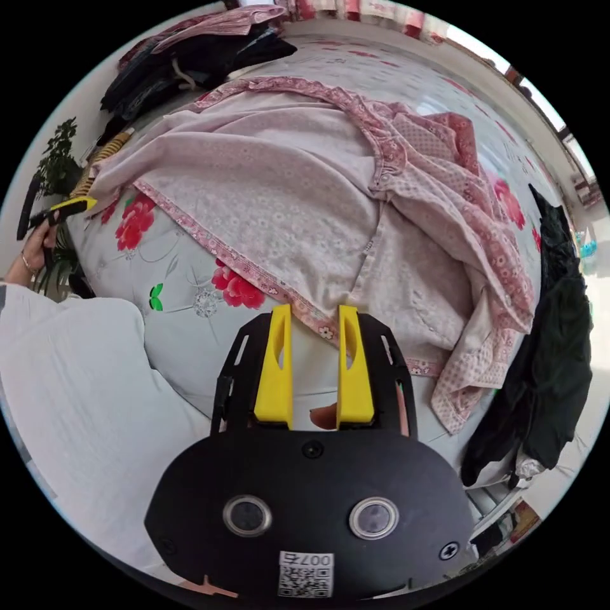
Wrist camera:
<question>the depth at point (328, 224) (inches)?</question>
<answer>6.0 in</answer>
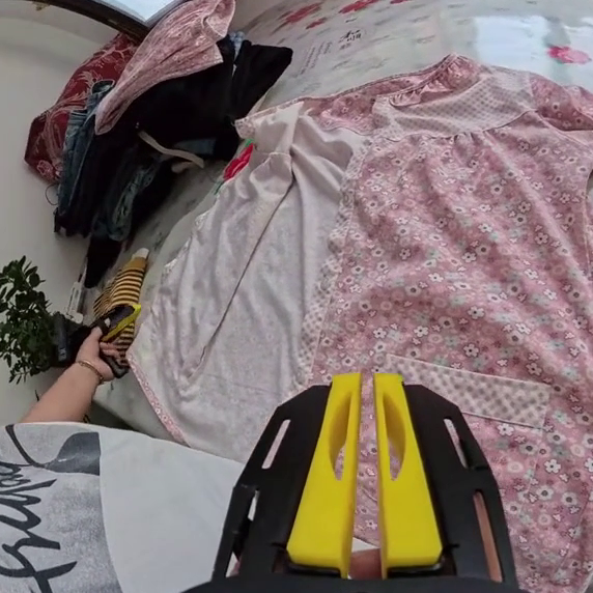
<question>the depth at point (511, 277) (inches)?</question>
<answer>7.7 in</answer>
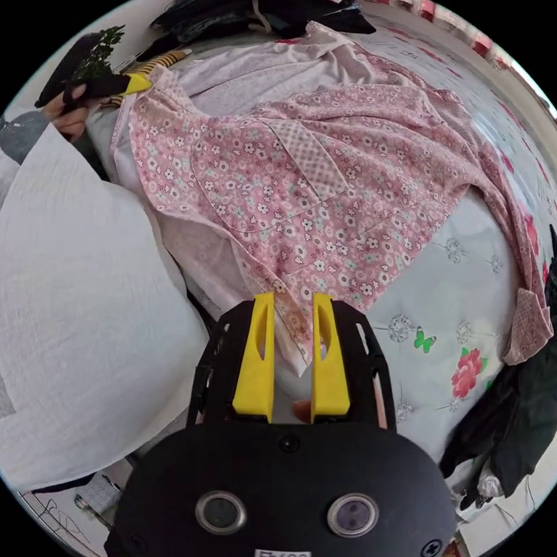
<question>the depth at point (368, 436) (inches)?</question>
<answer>1.5 in</answer>
